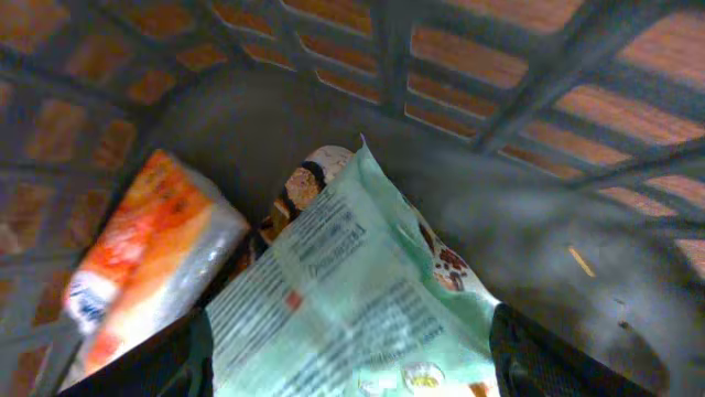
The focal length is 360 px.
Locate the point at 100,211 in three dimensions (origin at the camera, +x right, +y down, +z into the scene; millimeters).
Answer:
(-108, 5, 150)

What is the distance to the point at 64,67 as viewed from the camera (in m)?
0.115

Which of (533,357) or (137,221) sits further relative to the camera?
(137,221)

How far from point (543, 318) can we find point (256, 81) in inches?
5.95

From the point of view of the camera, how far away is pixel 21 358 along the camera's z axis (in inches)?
5.86

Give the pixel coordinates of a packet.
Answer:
(353, 277)

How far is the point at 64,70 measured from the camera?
0.380 ft

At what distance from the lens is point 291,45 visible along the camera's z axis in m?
0.118

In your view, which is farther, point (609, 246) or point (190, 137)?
point (190, 137)

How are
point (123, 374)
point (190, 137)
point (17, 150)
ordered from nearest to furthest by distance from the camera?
point (123, 374) → point (17, 150) → point (190, 137)

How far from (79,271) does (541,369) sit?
6.35 inches

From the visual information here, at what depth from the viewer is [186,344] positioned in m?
0.081

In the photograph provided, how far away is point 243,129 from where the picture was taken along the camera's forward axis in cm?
15.8

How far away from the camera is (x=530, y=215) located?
5.38 inches

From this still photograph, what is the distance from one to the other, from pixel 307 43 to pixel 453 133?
5.8cm

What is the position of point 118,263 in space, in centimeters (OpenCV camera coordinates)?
(-8.9, 2.4, 13.4)

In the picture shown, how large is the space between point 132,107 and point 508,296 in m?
0.167

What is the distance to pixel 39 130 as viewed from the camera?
0.119 m
